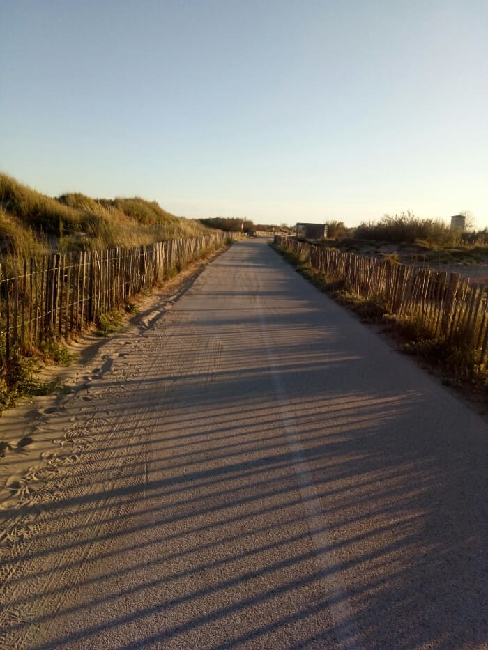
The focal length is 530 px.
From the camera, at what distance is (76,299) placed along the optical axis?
9.29 metres

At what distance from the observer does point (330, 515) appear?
389 cm

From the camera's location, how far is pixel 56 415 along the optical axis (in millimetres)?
5707

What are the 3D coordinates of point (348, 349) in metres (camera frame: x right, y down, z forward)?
(1.89, 0.44, 9.55)

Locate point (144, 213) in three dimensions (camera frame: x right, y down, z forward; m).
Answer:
(-7.84, -8.80, 41.91)

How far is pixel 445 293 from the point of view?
367 inches

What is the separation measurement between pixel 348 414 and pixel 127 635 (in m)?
3.84

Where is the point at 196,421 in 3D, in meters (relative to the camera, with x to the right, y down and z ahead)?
(-0.50, 1.02, 5.62)

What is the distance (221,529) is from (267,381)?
370 cm

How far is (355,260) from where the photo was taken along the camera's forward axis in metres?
17.9

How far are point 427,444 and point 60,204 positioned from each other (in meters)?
22.7

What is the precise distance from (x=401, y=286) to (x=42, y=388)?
8.79 m

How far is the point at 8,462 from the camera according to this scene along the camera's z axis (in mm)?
4543

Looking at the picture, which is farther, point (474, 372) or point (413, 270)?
point (413, 270)

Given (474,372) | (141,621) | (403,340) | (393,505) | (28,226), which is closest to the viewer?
(141,621)

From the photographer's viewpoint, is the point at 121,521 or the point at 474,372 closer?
the point at 121,521

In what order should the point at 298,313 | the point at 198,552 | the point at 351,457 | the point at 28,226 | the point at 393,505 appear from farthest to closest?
the point at 28,226
the point at 298,313
the point at 351,457
the point at 393,505
the point at 198,552

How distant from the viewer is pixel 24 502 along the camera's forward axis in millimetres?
3930

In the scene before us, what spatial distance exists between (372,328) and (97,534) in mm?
9302

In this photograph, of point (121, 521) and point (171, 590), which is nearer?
point (171, 590)

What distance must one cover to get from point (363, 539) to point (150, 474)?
178 centimetres

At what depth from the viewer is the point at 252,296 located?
16.9 metres

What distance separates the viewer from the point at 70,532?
11.8ft
